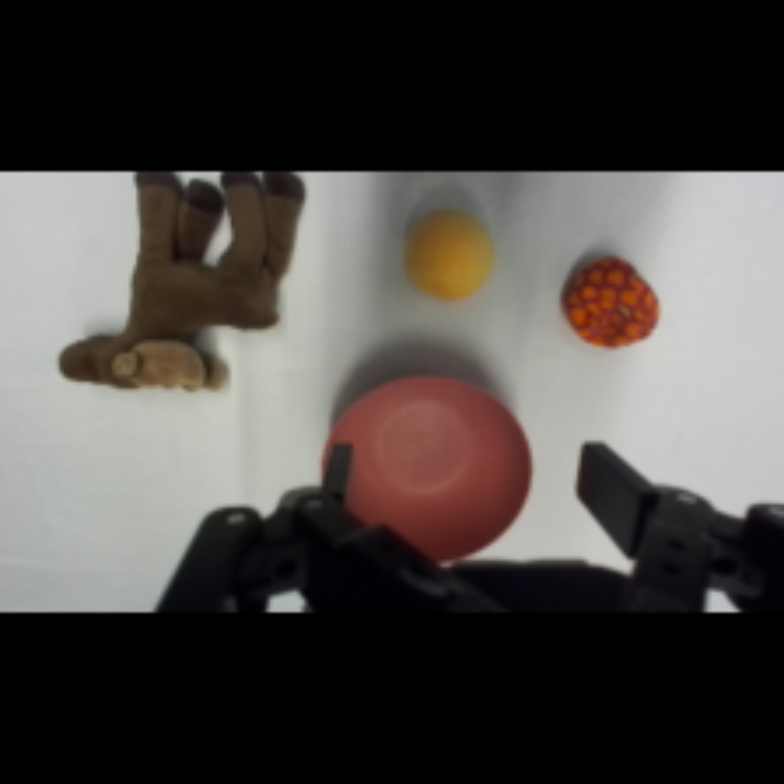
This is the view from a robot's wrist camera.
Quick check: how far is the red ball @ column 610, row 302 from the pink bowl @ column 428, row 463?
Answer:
21cm
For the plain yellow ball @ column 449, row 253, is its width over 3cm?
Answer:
yep
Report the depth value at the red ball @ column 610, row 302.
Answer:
32cm
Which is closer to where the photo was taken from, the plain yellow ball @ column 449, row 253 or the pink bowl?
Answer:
the plain yellow ball
